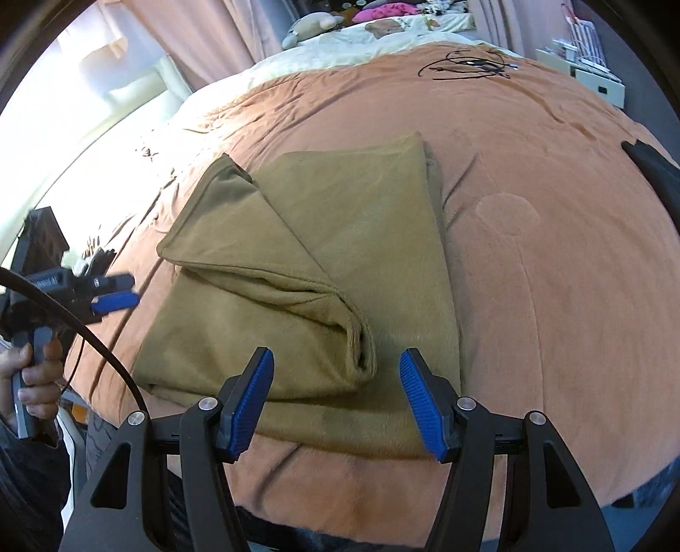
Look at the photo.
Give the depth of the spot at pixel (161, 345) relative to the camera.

8.3 inches

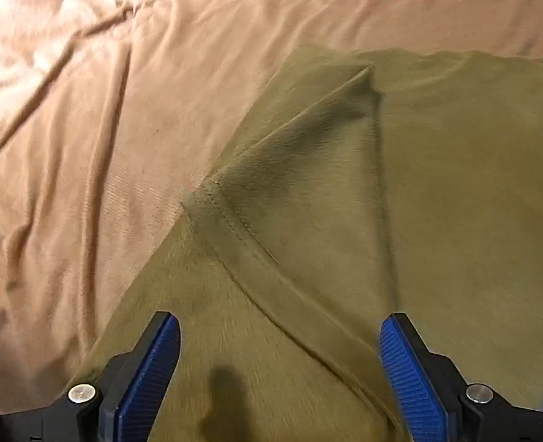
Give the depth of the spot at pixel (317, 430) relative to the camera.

5.0 inches

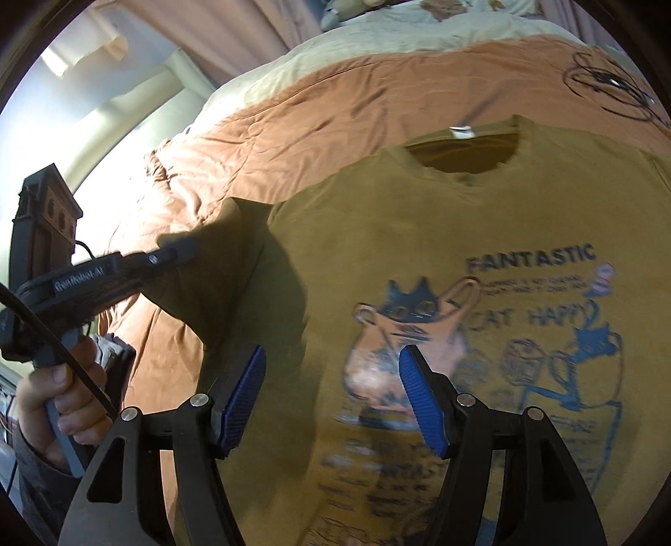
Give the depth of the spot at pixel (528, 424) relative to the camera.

2.3 inches

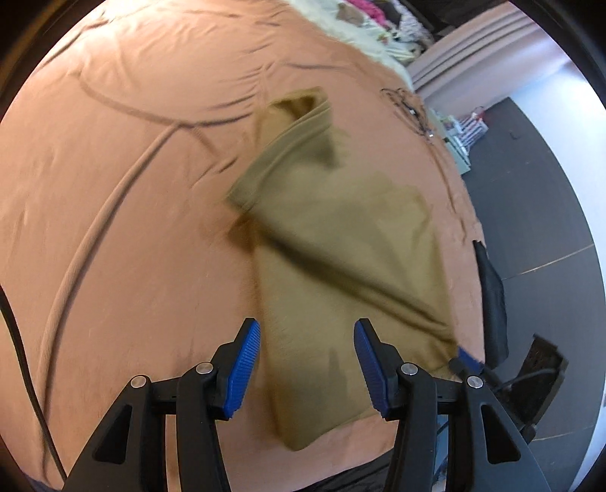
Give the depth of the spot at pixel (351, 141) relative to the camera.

12.2 inches

